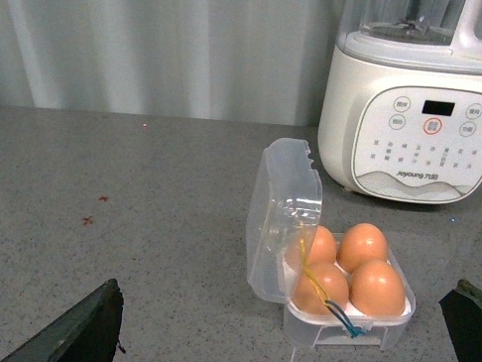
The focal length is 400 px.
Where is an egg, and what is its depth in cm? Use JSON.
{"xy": [377, 289], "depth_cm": 28.3}
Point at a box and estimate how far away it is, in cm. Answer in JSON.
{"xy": [286, 202], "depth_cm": 24.2}
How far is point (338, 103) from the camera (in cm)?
46.1
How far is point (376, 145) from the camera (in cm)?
43.2
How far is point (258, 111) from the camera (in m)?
0.71
